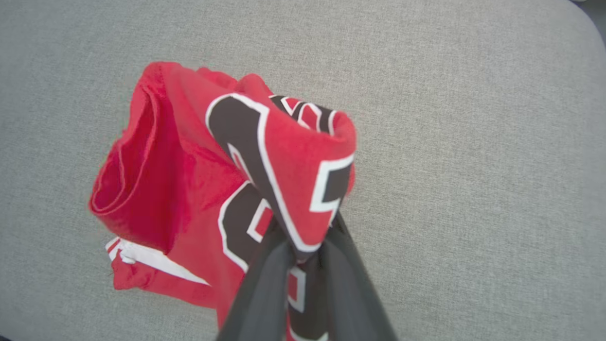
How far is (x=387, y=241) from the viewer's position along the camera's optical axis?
0.20 meters

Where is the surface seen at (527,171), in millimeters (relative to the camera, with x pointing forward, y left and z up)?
(218, -195, -1)

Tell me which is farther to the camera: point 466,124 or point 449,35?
point 449,35

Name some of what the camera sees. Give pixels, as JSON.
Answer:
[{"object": "garment", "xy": [185, 191]}]

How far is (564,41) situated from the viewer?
10.32 inches

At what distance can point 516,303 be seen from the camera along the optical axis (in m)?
0.19

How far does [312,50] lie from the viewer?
248mm

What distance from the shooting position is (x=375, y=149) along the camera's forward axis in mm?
220

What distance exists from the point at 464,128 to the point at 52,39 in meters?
0.44

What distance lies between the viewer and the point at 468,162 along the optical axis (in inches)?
8.60

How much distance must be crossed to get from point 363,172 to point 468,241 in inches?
3.91

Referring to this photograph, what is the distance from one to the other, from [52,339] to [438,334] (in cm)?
32.7

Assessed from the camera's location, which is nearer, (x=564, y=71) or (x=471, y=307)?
(x=471, y=307)

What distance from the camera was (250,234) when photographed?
104 millimetres

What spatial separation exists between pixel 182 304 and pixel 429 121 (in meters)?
0.26

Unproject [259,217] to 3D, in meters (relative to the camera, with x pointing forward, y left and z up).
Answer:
(0.109, 0.019, -0.020)

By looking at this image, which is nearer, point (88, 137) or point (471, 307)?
point (471, 307)

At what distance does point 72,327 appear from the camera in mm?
205
